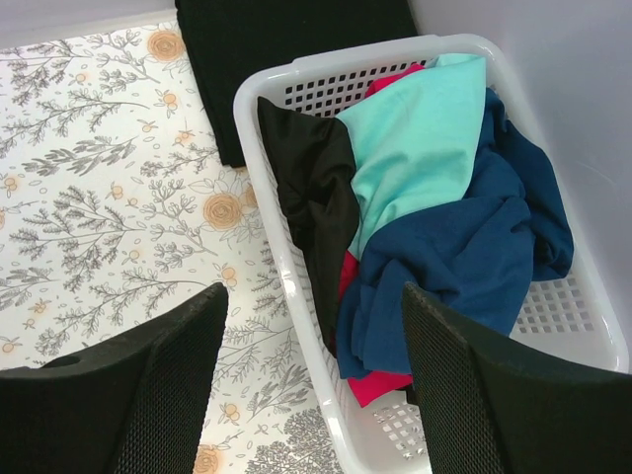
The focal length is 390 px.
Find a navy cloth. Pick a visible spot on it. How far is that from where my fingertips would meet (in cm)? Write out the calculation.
Where the fingertips would meet: pixel (312, 291), depth ≈ 14.9 cm
Navy cloth: pixel (475, 251), depth ≈ 27.0 cm
Ahead = object depth − fingertip depth = 27.0 − 14.9 = 12.1 cm
Right of the fingertips ≈ 11.2 cm
Down from the fingertips ≈ -1.2 cm
Straight-line distance = √(ahead² + right² + down²) = √(12.1² + 11.2² + (-1.2)²) = 16.5 cm
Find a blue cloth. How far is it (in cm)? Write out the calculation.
Position in the image: (416, 130)
Opposite edges: (380, 91), (444, 202)
Size in pixels = √((444 − 380)² + (202 − 91)²) = 128 px
Physical size ≈ 10.4 cm
Distance from the camera = focal length × physical size / size in pixels = 390 × 10.4 / 128 = 31.7 cm
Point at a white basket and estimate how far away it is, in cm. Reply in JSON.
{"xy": [567, 320], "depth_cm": 36.1}
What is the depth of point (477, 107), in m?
0.306
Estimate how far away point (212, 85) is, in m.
0.409
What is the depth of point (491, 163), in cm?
32.6
